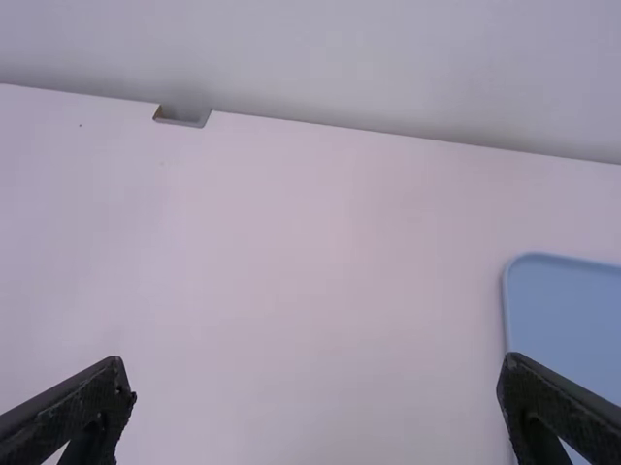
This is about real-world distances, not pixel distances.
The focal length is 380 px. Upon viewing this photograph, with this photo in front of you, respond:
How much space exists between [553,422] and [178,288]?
31.2 cm

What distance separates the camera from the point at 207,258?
1.162 ft

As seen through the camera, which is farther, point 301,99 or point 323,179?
point 301,99

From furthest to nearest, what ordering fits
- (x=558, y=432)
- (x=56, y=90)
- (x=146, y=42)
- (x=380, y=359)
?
1. (x=56, y=90)
2. (x=146, y=42)
3. (x=380, y=359)
4. (x=558, y=432)

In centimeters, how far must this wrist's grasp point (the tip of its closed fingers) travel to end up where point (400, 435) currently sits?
22.6

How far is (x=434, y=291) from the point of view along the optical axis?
340 millimetres

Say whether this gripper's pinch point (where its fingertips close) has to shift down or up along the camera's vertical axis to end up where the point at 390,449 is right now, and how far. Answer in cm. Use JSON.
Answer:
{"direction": "down", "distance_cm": 12.0}

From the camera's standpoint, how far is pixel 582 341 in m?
0.315

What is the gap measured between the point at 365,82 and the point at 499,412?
34.3cm

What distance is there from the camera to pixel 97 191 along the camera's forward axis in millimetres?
392

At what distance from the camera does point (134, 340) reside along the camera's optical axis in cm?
31.3

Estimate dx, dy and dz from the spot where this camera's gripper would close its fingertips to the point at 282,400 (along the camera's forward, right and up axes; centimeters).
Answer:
(19.7, -2.3, -9.1)

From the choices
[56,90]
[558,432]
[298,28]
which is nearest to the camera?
[558,432]

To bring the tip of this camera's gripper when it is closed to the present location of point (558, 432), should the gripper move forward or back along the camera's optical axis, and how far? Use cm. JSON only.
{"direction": "back", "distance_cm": 2.3}

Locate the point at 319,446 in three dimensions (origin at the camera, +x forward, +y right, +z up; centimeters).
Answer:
(27.6, 0.6, -15.3)

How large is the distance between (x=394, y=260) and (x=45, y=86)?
509mm

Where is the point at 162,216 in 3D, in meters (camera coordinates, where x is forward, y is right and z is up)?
(0.377, -0.148, 0.020)

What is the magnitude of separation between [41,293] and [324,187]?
280 millimetres

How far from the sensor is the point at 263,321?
324 mm

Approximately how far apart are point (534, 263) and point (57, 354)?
423 millimetres

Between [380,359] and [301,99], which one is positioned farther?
[301,99]

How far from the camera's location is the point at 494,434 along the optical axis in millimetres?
281

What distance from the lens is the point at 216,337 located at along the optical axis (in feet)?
1.037

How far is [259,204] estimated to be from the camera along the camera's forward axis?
386 mm

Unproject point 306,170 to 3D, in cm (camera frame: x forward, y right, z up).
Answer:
(41.0, -0.6, 7.1)

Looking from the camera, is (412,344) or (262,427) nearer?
(262,427)

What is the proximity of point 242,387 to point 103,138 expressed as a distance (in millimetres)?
325
